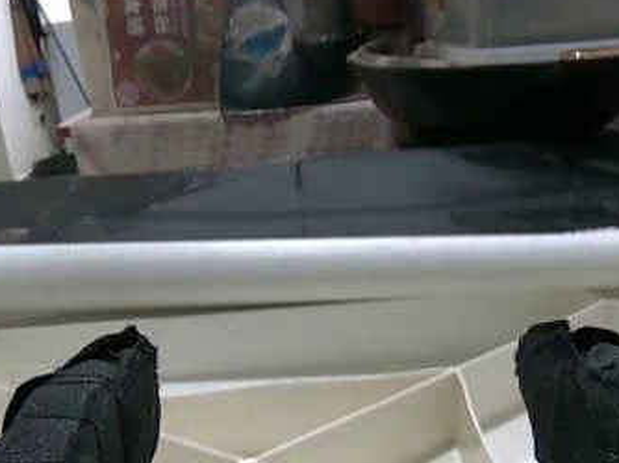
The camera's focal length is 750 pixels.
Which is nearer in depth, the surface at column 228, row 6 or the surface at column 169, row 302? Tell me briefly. Closer: the surface at column 169, row 302
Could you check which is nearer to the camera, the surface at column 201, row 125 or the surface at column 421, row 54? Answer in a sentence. The surface at column 421, row 54 is in front.
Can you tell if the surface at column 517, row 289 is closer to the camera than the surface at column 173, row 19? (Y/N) Y.
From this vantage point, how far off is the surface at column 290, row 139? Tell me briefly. 113.9 centimeters or so.
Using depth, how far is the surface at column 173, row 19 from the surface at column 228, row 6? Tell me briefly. Close to 8.5 centimeters.
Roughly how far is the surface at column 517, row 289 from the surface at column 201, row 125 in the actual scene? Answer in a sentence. It comes to 84.2 centimeters.
